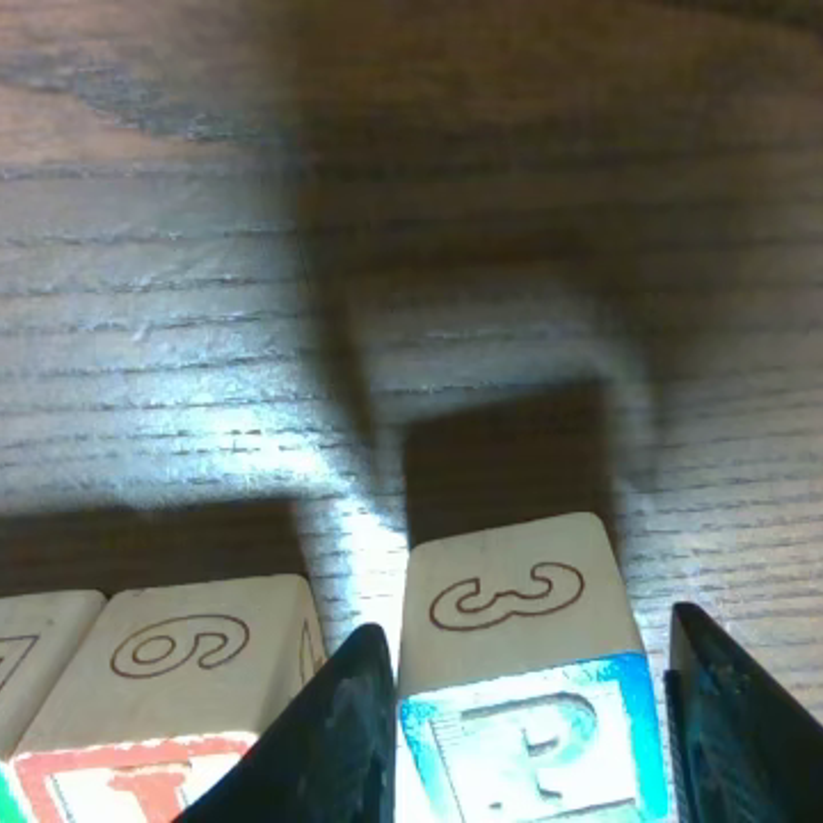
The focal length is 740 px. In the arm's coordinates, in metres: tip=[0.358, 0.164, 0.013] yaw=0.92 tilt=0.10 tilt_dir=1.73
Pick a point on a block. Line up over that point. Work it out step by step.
Block: pixel (529, 718)
Going straight down, the gripper lands at: (507, 680)
Offset right in the picture ≈ 0.002 m
Offset up in the picture ≈ 0.000 m
Picture right, in the arm's axes = (cos(yaw), sin(yaw)) = (cos(0.92), sin(0.92)) = (0.606, 0.796)
Picture up, in the arm's axes = (-sin(yaw), cos(yaw)) = (-0.796, 0.606)
Move = offset right · picture right + offset up · picture up = 0.002 · (0.606, 0.796) + 0.000 · (-0.796, 0.606) = (0.001, 0.002) m
New position = tip + move = (0.358, 0.164) + (0.001, 0.002) = (0.359, 0.166) m
Length of the move = √(0.001² + 0.002²) = 0.002 m
Lined up before the move (within 0.02 m)? 0.002 < 0.02, so yes
